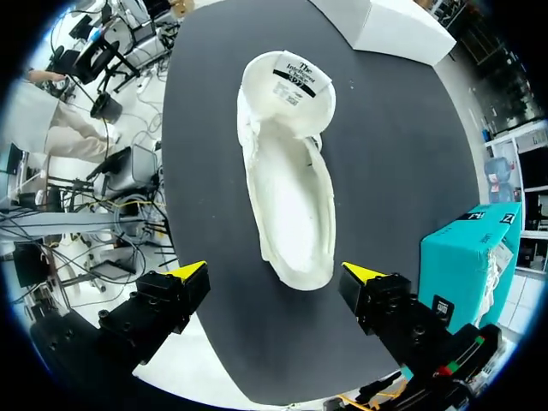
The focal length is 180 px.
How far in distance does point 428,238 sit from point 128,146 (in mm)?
1204

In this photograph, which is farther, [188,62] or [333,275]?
[188,62]

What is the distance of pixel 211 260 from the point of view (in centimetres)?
24.9

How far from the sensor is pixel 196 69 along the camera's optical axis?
10.47 inches

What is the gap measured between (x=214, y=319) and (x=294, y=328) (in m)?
0.13

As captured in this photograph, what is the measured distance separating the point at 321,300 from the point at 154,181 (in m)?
1.04

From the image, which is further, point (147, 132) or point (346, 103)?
point (147, 132)

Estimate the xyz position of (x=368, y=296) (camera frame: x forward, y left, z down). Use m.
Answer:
(0.070, -0.045, 0.046)

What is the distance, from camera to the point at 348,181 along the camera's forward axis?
248mm

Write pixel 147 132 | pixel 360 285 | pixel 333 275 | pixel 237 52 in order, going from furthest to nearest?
pixel 147 132 > pixel 237 52 > pixel 333 275 > pixel 360 285

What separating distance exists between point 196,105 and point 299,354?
18.79 inches

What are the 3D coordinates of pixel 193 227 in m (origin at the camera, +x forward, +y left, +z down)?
(0.252, 0.123, 0.038)

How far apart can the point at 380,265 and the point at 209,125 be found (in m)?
0.35

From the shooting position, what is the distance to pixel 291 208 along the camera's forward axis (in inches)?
8.81

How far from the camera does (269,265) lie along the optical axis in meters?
0.25

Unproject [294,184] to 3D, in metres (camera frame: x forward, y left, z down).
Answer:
(0.225, -0.023, -0.022)

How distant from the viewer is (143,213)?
33.25 inches

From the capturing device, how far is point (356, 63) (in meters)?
0.26

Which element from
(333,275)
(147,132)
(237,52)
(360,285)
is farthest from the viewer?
(147,132)

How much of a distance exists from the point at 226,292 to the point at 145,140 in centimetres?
135.2

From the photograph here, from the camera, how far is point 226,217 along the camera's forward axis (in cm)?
25.1

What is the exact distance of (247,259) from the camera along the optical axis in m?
0.25
